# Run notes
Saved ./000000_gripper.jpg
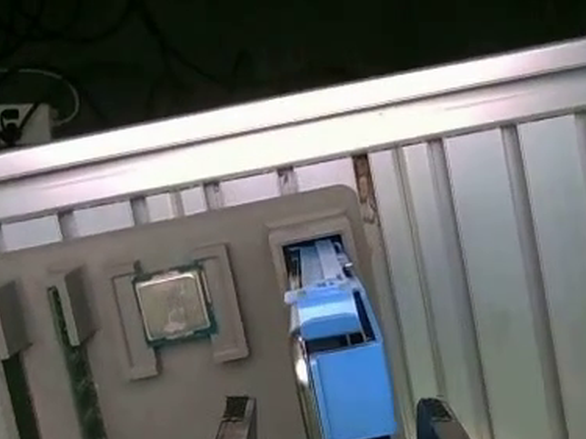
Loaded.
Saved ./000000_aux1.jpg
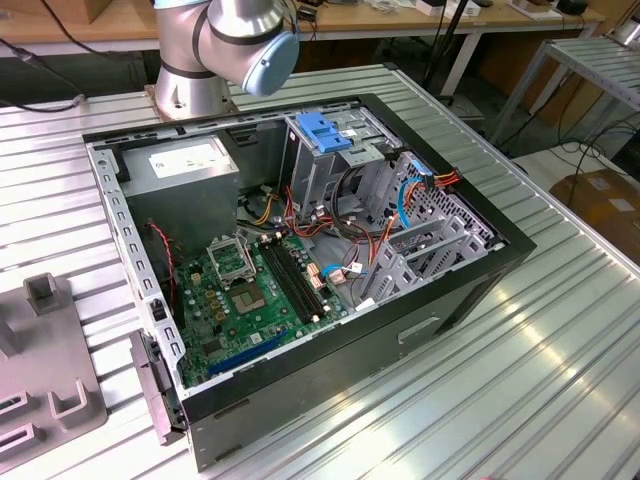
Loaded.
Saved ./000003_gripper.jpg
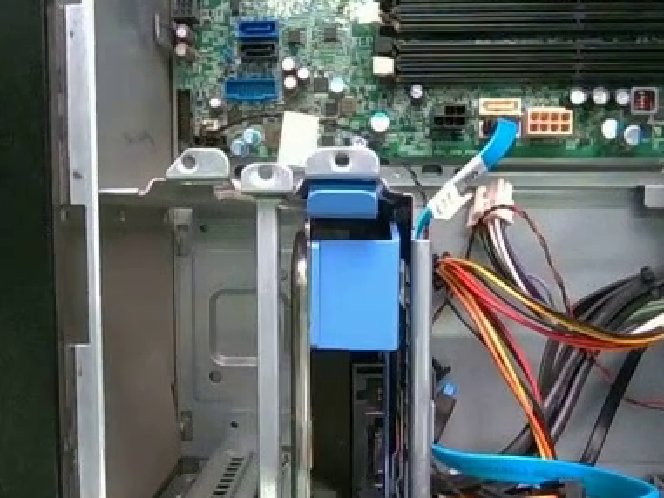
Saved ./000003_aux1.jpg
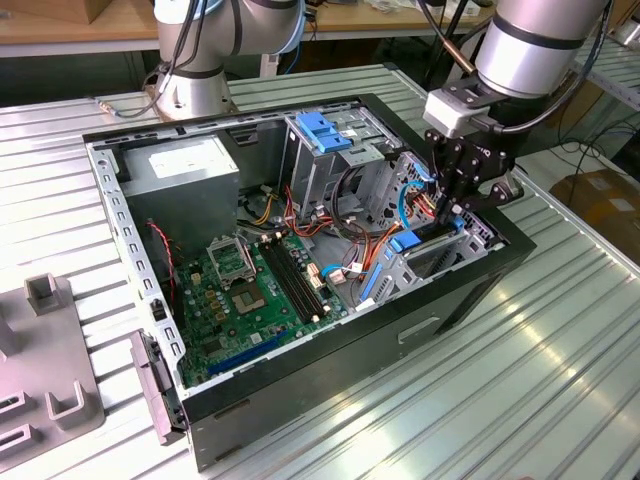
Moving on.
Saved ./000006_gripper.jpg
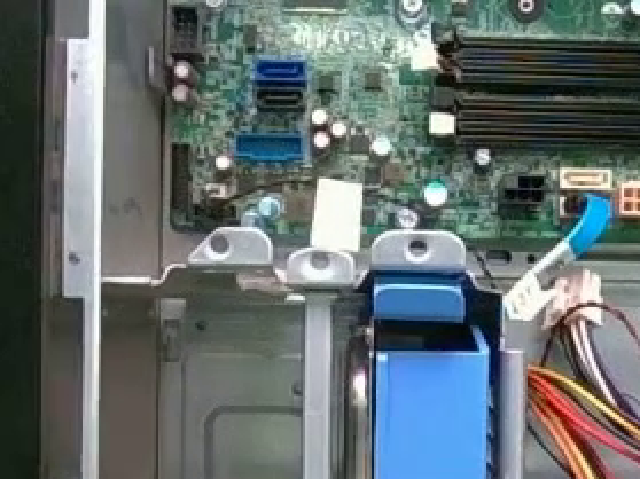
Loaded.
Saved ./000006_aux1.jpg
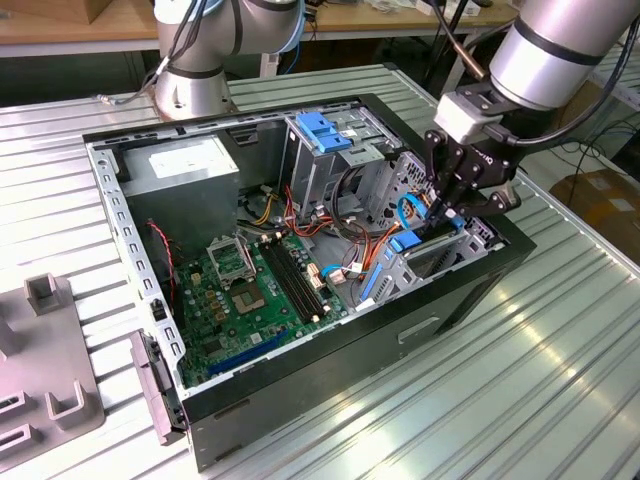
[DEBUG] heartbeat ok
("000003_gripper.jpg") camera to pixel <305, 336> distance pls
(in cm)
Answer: 17.2 centimetres
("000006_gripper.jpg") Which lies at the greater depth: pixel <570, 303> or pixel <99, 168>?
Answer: pixel <570, 303>
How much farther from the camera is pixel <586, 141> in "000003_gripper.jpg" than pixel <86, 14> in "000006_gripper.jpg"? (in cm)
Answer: 13.7 centimetres
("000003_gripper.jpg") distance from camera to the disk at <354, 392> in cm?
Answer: 17.0 centimetres
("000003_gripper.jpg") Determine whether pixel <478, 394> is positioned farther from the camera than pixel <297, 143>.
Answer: yes
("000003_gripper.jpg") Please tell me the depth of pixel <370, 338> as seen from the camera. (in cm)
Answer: 16.5 centimetres
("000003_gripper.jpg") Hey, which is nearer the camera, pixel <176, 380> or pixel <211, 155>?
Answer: pixel <211, 155>
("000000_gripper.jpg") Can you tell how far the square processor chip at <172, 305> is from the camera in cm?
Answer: 31.3 centimetres
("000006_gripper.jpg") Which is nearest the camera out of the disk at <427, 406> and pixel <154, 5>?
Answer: the disk at <427, 406>
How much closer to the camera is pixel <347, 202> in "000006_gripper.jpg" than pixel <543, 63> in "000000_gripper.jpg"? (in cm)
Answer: 5.4 centimetres
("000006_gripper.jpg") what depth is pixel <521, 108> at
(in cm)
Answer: 30.6 centimetres
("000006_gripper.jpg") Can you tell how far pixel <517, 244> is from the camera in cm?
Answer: 31.6 centimetres
